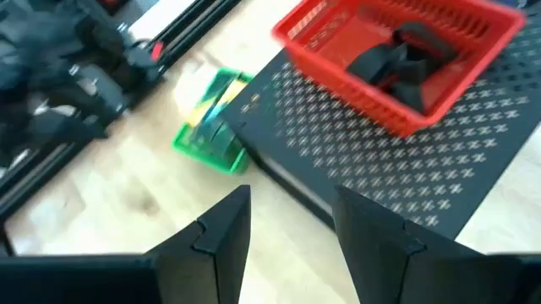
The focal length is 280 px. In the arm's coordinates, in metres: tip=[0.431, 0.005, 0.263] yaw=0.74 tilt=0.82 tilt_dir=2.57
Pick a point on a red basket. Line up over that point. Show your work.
Red basket: at (397, 51)
Where the gripper would land: (334, 251)
Gap right in the image ~ 0.074 m
Gap up in the image ~ 0.142 m
Image right, in the arm's axes = (cos(yaw), sin(yaw)) = (cos(0.74), sin(0.74)) = (0.738, 0.674)
Image up, in the arm's axes = (-sin(yaw), cos(yaw)) = (-0.674, 0.738)
Move = gap right * image right + gap up * image up = 0.074 * (0.738, 0.674) + 0.142 * (-0.674, 0.738) = (-0.041, 0.155) m
New position = tip + move = (0.431, 0.005) + (-0.041, 0.155) = (0.390, 0.160) m
Distance to move = sqrt((-0.041)**2 + 0.155**2) = 0.160 m
Lined up before moving (within 0.02 m)? 0.160 >= 0.02, so no
